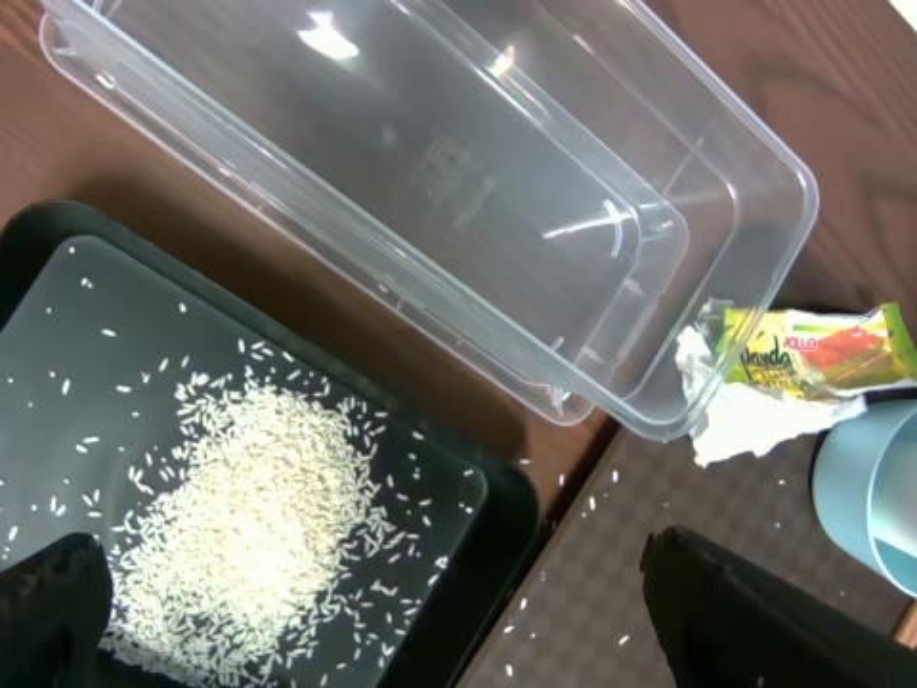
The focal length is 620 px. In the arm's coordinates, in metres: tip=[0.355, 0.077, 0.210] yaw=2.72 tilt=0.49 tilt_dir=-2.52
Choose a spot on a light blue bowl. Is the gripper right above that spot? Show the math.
Light blue bowl: at (898, 427)
Where the gripper would land: (253, 398)
Offset right in the picture ~ 0.353 m
Offset up in the picture ~ -0.019 m
Picture right, in the arm's axes = (cos(yaw), sin(yaw)) = (cos(2.72), sin(2.72)) = (-0.912, 0.409)
Picture up, in the arm's axes = (-sin(yaw), cos(yaw)) = (-0.409, -0.912)
Move = offset right * picture right + offset up * picture up = 0.353 * (-0.912, 0.409) + (-0.019) * (-0.409, -0.912) = (-0.314, 0.162) m
Target = tip + move = (0.355, 0.077) + (-0.314, 0.162) = (0.041, 0.239) m
Distance to move = sqrt((-0.314)**2 + 0.162**2) = 0.353 m
Lined up (within 0.02 m)? 0.353 >= 0.02, so no
